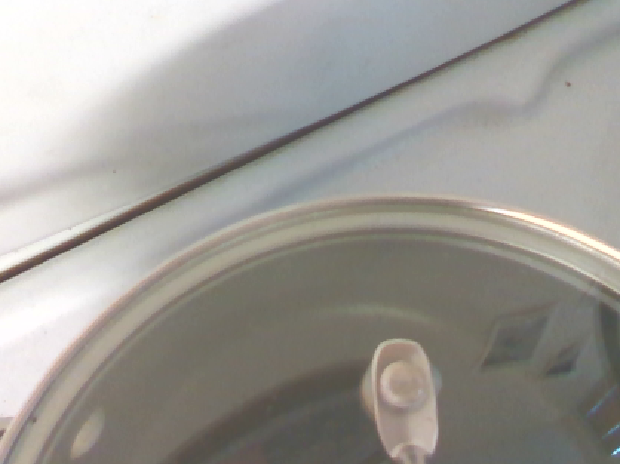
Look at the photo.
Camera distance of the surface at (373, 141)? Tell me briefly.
0.314m or so.

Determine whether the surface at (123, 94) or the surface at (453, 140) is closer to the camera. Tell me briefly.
Should be the surface at (123, 94).

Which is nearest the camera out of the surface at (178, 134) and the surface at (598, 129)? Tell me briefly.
The surface at (178, 134) is closer.

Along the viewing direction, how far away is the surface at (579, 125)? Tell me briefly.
It's about 0.323m away.

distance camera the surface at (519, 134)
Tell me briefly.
0.321m from the camera.

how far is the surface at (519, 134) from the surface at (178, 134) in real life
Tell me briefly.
Estimated: 0.126m.

